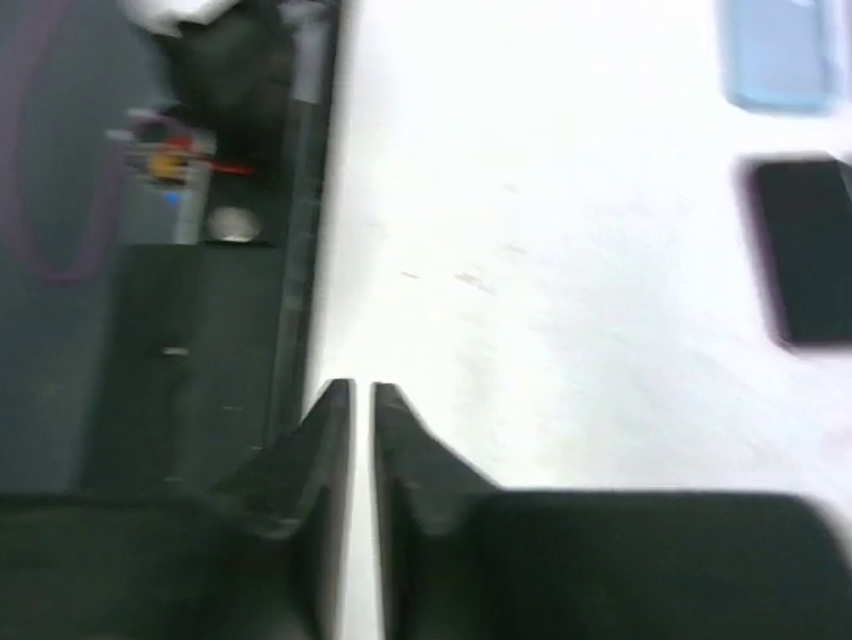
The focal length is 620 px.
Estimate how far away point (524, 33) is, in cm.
52.3
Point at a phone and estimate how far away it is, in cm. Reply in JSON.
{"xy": [777, 44], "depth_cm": 49.0}
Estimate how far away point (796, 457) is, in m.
0.383
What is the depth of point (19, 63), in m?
0.563
